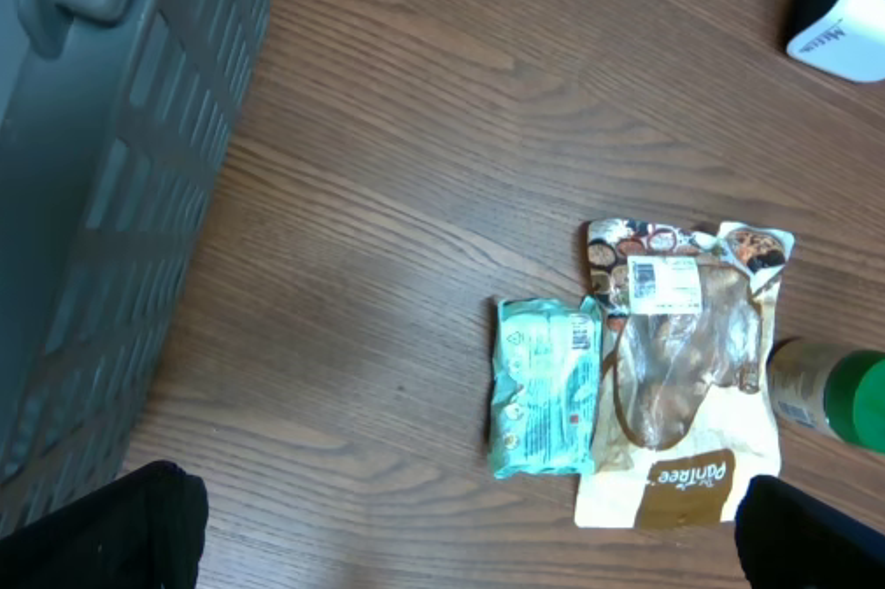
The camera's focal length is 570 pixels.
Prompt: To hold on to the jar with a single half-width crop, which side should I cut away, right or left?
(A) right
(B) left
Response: (B) left

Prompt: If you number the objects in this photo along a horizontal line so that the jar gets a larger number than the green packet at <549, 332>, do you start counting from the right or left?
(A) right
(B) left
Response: (B) left

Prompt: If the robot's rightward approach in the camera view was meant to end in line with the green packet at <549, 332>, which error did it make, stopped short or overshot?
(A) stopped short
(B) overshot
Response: (A) stopped short

